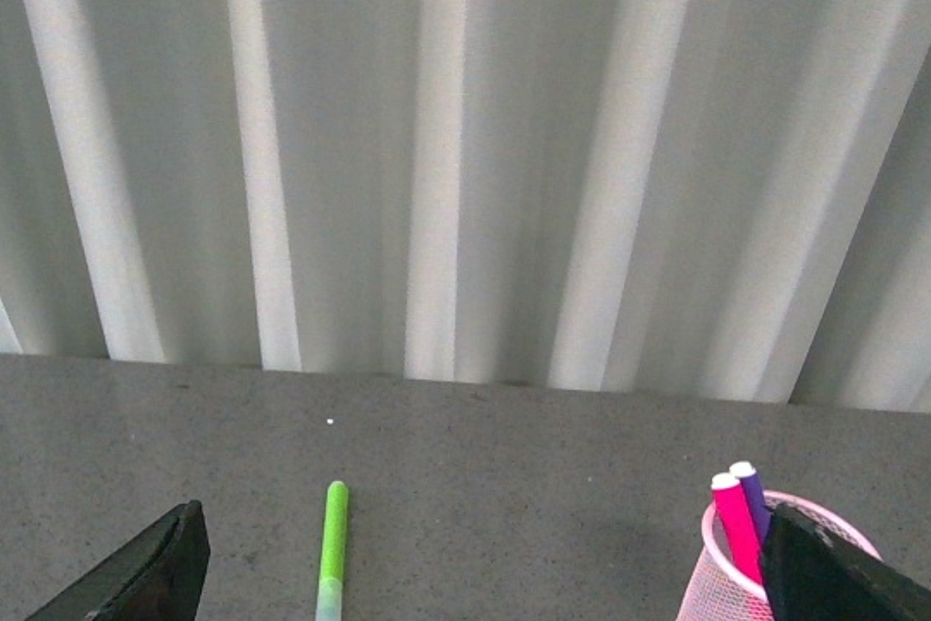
Straight-line distance, gripper fingertips to the pink pen at pixel column 735, row 523?
A: 107 millimetres
B: 319 millimetres
C: 62 millimetres
D: 185 millimetres
B
